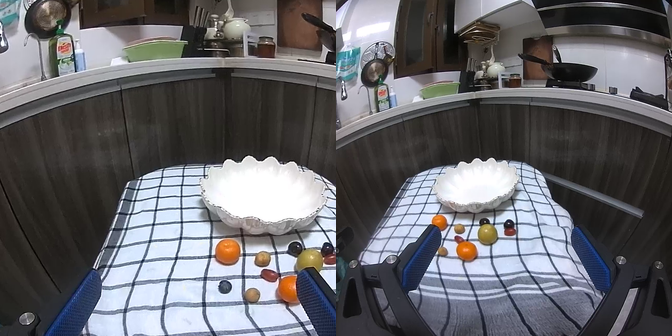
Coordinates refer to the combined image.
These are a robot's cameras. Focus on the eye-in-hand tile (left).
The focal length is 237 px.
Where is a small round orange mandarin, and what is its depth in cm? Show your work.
Position in the image: (227, 251)
Endpoints: (227, 238), (227, 265)
Size in pixels = 265 - 238 = 27 px
Physical size ~ 4.6 cm
Depth = focal length * physical size / size in pixels = 237 * 4.6 / 27 = 40.4 cm
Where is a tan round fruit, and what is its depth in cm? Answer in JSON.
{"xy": [252, 294], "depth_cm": 32.5}
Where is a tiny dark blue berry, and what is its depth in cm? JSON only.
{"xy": [224, 287], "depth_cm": 34.7}
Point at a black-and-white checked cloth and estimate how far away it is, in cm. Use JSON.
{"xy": [162, 324], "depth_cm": 30.3}
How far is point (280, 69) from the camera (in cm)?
64.4
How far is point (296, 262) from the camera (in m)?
0.362
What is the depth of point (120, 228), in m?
0.487
